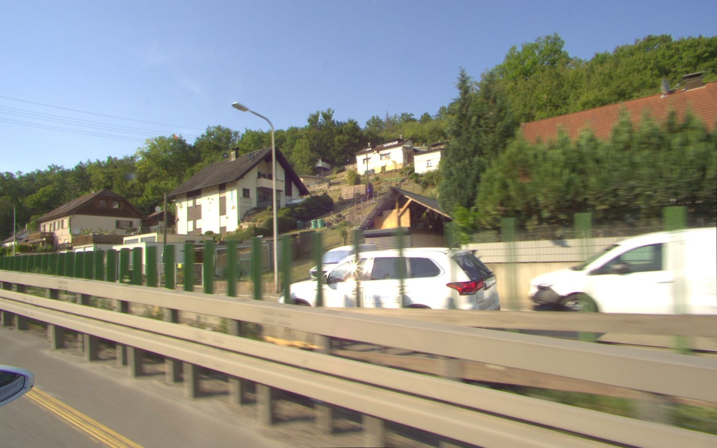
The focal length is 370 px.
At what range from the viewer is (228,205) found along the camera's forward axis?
4147 centimetres

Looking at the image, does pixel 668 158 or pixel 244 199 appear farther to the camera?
pixel 244 199

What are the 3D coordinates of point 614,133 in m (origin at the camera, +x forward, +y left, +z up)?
(9.55, -6.66, 2.44)

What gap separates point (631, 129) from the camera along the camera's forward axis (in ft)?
30.4

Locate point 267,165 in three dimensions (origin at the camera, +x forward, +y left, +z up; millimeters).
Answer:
(47319, 11729, 8148)

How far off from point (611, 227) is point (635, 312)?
3992 mm

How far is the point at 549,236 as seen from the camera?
10.9 metres

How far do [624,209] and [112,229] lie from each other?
2424 inches

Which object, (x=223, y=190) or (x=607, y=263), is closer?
(x=607, y=263)

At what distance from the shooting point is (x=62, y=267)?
10905mm

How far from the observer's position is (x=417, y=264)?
24.8 feet

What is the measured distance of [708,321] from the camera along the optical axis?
21.2 ft

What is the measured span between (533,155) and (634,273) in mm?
4575

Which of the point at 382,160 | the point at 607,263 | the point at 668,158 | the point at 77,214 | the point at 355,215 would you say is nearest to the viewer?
the point at 607,263

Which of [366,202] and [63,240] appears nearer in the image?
[366,202]

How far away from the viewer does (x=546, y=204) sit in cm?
1007

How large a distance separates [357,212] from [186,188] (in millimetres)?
21874

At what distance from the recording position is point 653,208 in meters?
8.97

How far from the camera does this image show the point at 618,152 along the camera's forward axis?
9261 mm

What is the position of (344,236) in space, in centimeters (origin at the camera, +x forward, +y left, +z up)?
(2717, 110, -43)

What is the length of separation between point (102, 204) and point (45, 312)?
58.3 metres

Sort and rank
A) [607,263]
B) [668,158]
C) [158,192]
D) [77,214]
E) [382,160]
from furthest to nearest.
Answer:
[158,192]
[382,160]
[77,214]
[668,158]
[607,263]

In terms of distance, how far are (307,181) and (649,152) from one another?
61719 millimetres
